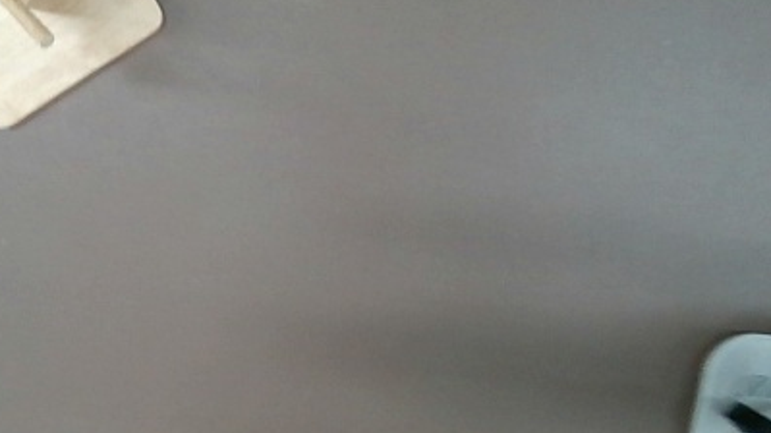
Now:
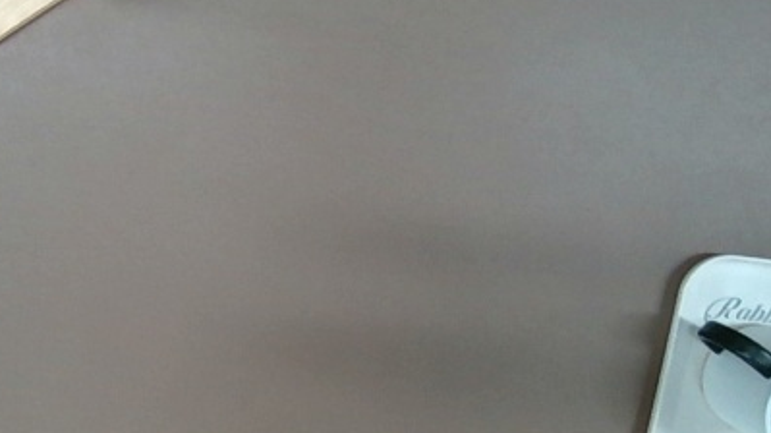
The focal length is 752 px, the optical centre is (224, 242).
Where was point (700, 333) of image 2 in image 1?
[725, 413]
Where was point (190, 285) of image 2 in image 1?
[206, 362]
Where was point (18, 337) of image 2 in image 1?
[36, 412]
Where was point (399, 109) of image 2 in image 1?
[414, 187]
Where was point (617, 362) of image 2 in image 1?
out of view
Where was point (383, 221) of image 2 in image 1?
[399, 299]
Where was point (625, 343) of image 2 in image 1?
[647, 420]
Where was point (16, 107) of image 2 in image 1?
[34, 187]
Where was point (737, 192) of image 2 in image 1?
[761, 268]
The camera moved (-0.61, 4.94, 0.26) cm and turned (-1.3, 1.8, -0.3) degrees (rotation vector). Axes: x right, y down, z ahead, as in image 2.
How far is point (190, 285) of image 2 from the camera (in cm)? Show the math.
Match in image 1: (206, 362)
Lens distortion: small
With the camera's turn undone = (206, 362) rotated by (1.3, -1.8, 0.3) degrees = (182, 345)
Shift in y = 345 - 285 = 60 px
Pixels from centre = 345 - 242 = 103 px
Depth = (focal length * move down - pixels from centre * move ahead) / shift = (752 * 4.94 - 103 * 0.26) / 60 = (3714.88 - 26.78) / 60 = 3688.1 / 60 = 61.5 cm
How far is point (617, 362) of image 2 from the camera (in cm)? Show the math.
Match in image 1: out of view, so can't triangulate
Depth ~ 61.5 cm
